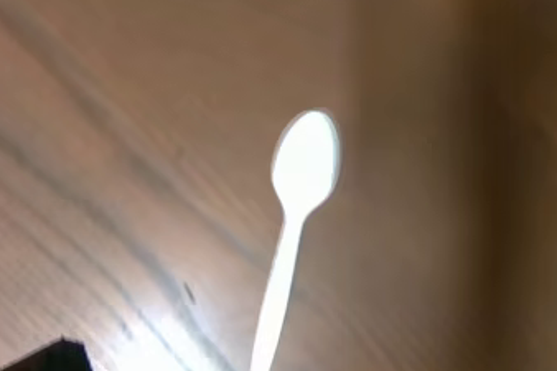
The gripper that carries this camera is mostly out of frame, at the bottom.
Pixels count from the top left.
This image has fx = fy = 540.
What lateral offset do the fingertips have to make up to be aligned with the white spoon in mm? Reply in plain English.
20 millimeters to the left to line up with the white spoon.
